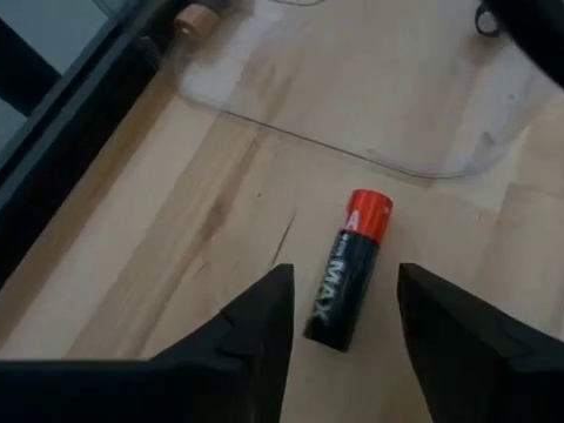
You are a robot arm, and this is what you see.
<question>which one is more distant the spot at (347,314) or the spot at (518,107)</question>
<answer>The spot at (518,107)</answer>
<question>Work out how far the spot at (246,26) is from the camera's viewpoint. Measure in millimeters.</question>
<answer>177 mm</answer>
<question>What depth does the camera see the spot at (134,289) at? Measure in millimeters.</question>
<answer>137 mm</answer>
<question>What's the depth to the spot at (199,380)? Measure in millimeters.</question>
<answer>39 mm</answer>
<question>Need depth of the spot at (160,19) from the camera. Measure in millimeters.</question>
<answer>171 mm</answer>
